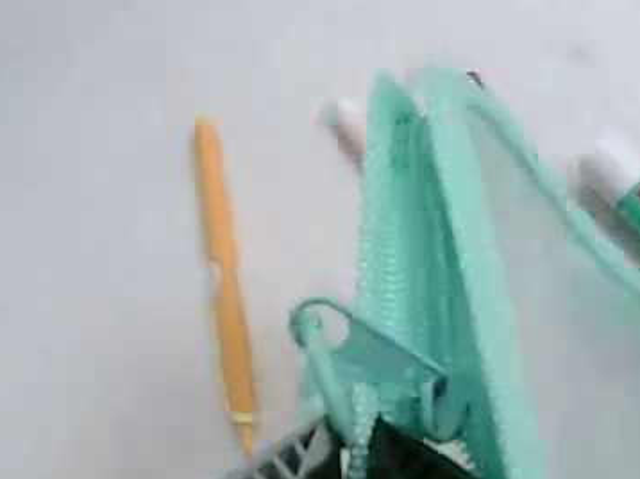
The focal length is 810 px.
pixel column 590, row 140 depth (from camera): 0.330 metres
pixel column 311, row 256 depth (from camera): 0.342 metres
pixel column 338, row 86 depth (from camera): 0.361 metres
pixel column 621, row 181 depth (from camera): 0.308 metres
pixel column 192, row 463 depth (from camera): 0.330 metres
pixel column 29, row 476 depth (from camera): 0.346 metres
